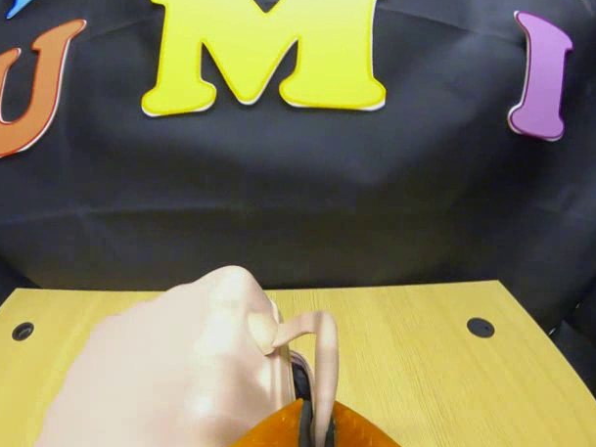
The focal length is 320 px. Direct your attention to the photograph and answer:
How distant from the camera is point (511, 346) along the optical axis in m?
0.395

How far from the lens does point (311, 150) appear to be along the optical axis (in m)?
0.435

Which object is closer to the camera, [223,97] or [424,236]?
[223,97]

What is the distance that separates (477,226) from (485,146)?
0.558 feet

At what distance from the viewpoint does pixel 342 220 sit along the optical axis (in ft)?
1.599

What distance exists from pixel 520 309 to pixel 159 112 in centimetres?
74.1

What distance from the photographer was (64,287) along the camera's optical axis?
1.730 ft

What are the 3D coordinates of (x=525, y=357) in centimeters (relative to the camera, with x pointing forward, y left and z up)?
(36.7, -37.2, -23.2)

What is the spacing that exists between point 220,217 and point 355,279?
266 millimetres

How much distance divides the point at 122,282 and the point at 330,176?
17.13 inches

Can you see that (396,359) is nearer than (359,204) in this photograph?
Yes

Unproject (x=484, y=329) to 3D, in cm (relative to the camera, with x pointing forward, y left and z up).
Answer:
(44.0, -32.3, -19.5)

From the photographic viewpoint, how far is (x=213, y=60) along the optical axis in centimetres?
37.5

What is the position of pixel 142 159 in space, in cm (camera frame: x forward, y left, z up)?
(42.8, 23.5, 11.8)

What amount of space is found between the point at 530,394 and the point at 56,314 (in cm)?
86.4

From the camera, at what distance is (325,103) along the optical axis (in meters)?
0.406

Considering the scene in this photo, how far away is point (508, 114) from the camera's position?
402 mm

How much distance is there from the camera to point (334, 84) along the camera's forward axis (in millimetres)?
395

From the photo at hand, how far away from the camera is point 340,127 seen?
423mm

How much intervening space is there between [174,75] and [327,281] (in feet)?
1.505
